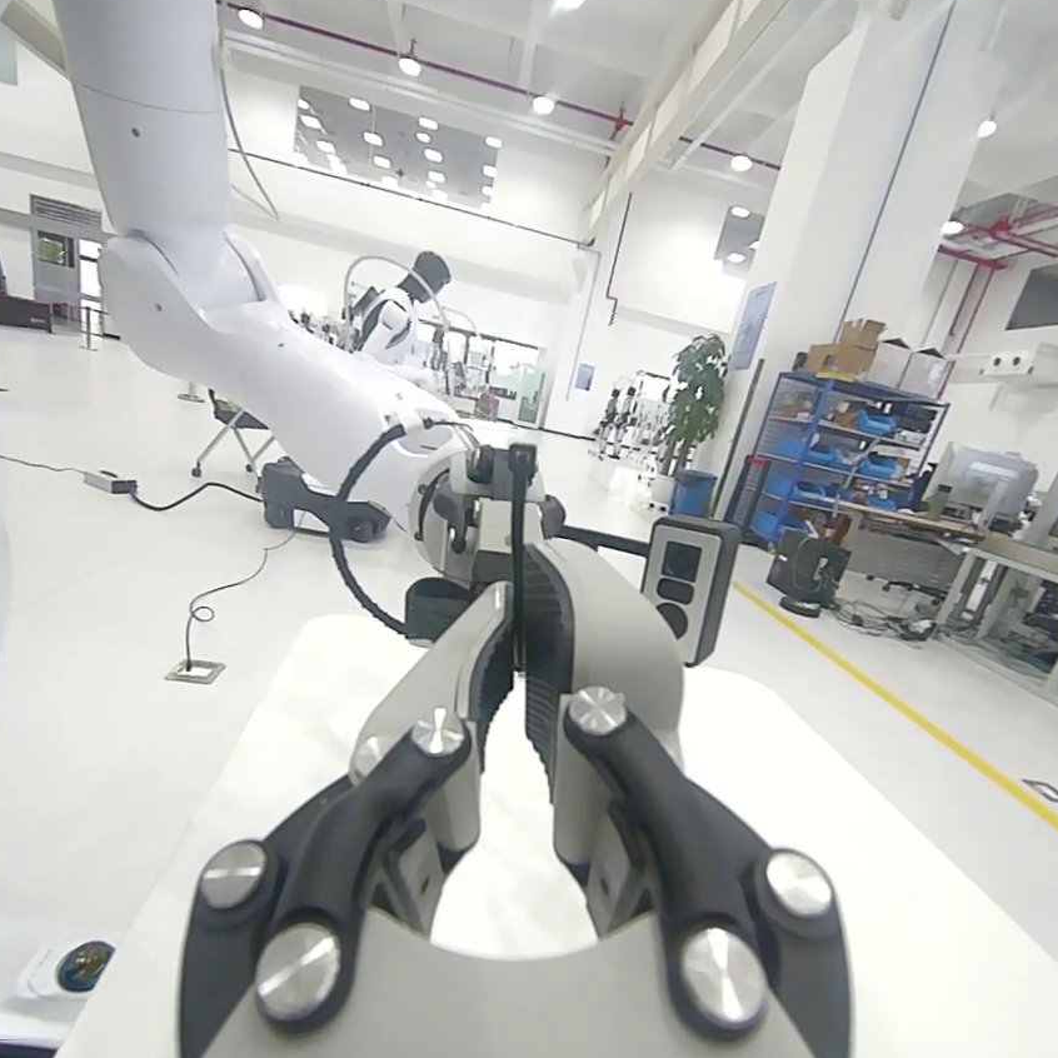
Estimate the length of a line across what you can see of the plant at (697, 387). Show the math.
Real size ≈ 124.9 cm
Edge pixels: (685, 465), (706, 334)
Apparent size = √((706 - 685)² + (465 - 334)²) = 133 px
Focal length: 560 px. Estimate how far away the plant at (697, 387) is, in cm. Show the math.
Depth = focal length · real size / apparent size = 560 · 124.9 / 133 = 525.9 cm
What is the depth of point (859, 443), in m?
4.286
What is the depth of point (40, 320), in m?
5.577
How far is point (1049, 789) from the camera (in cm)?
203.6
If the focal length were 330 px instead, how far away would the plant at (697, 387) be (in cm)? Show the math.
Depth = focal length · real size / apparent size = 330 · 124.9 / 133 = 309.9 cm
